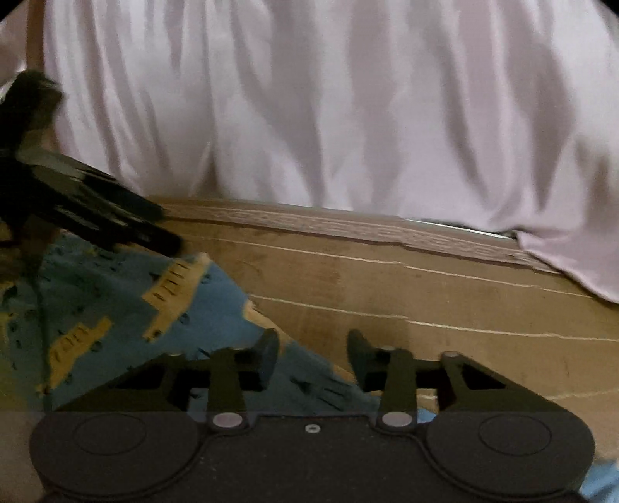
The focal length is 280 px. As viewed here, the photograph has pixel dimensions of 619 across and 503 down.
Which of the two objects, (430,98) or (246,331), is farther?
(430,98)

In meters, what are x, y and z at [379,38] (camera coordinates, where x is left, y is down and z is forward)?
(-0.065, -0.217, 0.207)

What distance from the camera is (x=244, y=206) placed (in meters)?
0.337

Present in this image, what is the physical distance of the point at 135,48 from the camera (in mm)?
242

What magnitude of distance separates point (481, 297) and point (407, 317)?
8.2cm

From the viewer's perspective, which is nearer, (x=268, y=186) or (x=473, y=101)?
(x=473, y=101)

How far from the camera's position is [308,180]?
33.2cm

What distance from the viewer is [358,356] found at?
101 millimetres

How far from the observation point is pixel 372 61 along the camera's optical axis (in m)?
0.225

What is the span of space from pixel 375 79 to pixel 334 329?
236 mm

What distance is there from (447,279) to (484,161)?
143 millimetres

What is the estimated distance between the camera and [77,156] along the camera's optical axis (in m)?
0.359

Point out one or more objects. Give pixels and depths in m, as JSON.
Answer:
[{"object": "pants", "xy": [116, 310], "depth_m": 0.207}, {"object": "pink garment", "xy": [348, 97], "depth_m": 0.257}]

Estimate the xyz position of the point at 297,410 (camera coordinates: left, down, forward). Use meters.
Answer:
(0.008, 0.083, 0.154)

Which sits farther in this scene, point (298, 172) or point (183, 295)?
point (298, 172)

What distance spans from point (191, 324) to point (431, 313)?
0.188 metres

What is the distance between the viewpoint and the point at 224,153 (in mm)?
325

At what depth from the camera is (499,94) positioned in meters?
0.208
